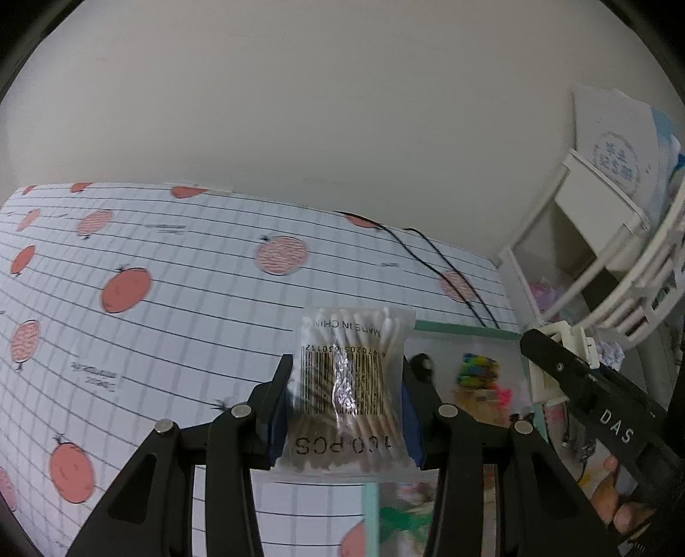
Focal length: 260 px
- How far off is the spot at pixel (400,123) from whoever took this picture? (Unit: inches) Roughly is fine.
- Close to 14 in.
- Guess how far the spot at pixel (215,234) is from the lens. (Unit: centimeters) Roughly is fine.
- Depth: 31 cm.
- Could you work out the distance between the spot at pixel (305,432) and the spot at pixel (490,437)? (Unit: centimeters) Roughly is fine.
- Close to 6 cm.
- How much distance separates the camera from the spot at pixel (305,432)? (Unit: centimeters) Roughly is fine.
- The camera is 8 cm from the spot at pixel (305,432).
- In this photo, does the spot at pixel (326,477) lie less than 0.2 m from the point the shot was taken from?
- yes
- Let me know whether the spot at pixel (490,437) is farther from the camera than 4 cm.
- yes
